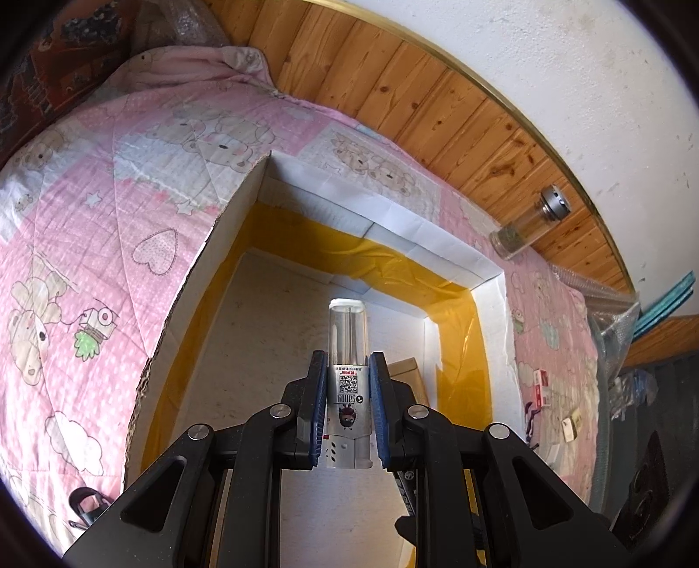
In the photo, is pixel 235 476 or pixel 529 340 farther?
pixel 529 340

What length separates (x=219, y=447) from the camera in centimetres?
6.4

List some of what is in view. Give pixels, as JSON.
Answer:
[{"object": "clear-capped tube", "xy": [348, 376]}]

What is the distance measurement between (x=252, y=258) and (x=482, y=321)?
0.224 meters

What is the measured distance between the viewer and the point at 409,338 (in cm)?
28.8

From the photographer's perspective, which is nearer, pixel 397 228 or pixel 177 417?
pixel 177 417

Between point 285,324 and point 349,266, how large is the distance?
7.8 cm

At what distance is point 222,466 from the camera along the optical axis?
0.205 feet

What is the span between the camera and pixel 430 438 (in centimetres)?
6.6

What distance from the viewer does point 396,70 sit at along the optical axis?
357 mm

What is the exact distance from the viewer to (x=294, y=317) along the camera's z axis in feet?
0.790

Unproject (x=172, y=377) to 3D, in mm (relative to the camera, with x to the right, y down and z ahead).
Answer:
(-86, 44, 108)

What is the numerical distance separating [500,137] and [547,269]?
399mm

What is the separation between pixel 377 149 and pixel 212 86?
33.7 centimetres

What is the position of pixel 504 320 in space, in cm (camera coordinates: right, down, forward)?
(13.3, 2.6, 19.8)

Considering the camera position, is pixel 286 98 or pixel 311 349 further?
pixel 286 98

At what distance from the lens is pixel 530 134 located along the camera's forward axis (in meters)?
0.375

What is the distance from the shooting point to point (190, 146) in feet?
0.909
